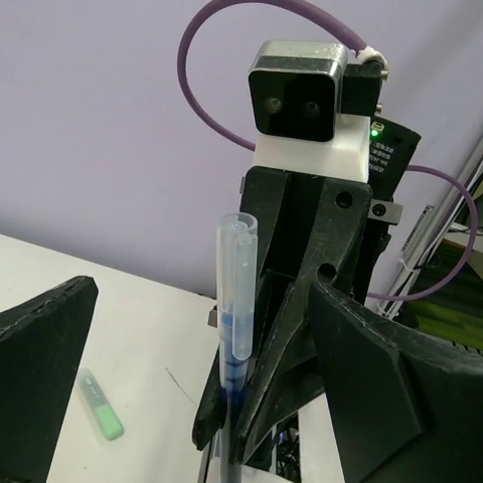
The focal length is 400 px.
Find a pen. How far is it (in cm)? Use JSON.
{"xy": [236, 228], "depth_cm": 10.5}
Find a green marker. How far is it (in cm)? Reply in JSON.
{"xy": [109, 423], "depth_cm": 51.3}
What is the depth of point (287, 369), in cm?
15.7
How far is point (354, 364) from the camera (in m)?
0.10
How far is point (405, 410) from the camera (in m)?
0.07
